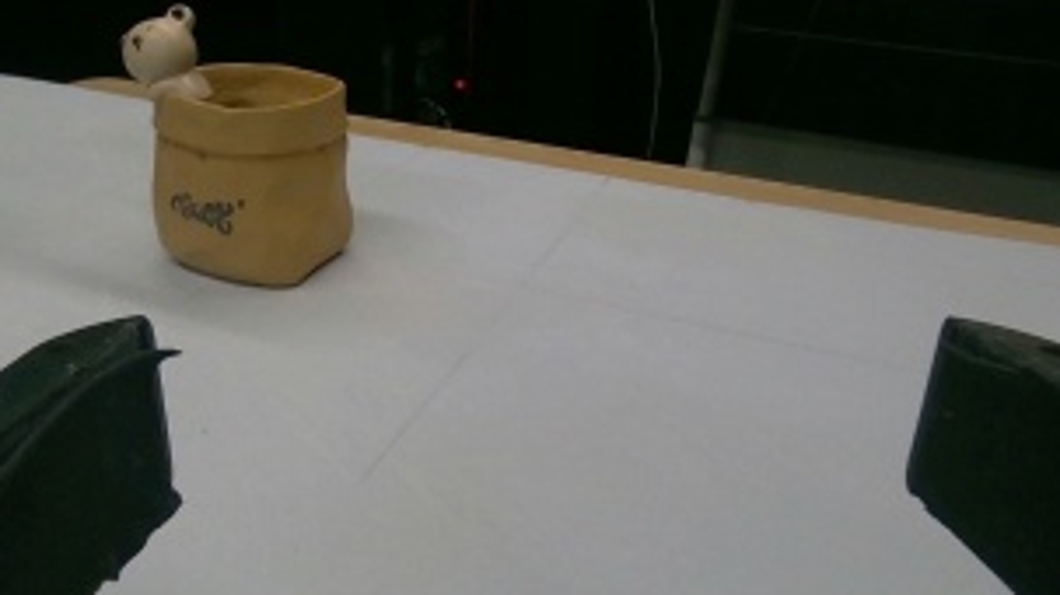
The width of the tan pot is 77 millimetres.
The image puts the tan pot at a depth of 301 millimetres.
